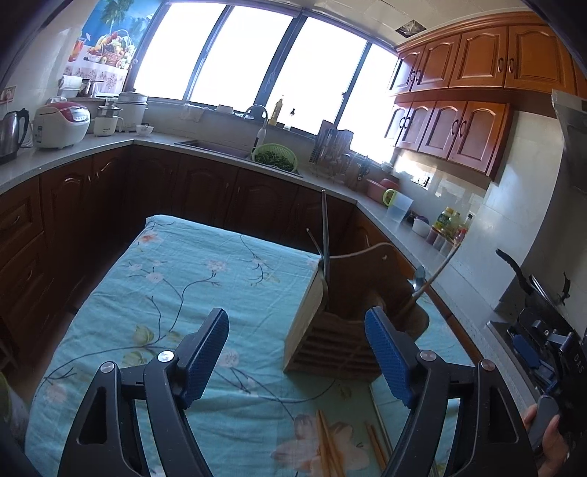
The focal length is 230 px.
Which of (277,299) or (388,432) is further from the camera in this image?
(277,299)

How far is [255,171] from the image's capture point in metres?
1.17

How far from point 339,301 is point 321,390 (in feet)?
0.41

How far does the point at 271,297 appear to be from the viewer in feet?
1.27

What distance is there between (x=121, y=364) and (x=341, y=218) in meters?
1.32

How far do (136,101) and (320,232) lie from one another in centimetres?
163.1

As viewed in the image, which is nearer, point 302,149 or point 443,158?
point 443,158

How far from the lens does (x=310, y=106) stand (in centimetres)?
162.7

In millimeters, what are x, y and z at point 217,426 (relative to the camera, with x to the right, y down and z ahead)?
(-83, 181, 171)

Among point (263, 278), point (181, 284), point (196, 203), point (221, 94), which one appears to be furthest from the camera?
point (221, 94)

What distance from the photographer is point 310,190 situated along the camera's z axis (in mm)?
1266

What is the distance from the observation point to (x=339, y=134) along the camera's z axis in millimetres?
1451

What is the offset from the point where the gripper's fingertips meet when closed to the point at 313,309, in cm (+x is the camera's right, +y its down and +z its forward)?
(1.7, 2.5, 9.6)

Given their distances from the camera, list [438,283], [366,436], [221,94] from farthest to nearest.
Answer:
[221,94] → [438,283] → [366,436]

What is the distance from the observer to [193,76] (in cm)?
134.0

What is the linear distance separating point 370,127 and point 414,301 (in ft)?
6.46

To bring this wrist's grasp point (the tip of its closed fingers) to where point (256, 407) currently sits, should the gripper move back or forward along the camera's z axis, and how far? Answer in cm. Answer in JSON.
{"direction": "forward", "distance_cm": 7.7}

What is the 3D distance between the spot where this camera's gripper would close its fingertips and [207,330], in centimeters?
5.6

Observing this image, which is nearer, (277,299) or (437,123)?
(277,299)

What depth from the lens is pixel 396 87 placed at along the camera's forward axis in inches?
52.96

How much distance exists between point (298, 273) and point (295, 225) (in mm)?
909

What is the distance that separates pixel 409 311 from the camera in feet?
0.87

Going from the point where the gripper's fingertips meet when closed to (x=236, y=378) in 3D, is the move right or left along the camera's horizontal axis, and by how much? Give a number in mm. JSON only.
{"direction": "left", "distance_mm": 73}

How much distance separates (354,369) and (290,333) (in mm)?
103

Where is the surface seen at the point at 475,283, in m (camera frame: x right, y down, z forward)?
(0.764, 0.136, 0.738)

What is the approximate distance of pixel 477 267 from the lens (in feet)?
2.46

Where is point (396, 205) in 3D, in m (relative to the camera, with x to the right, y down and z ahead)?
(0.576, -0.269, 1.210)
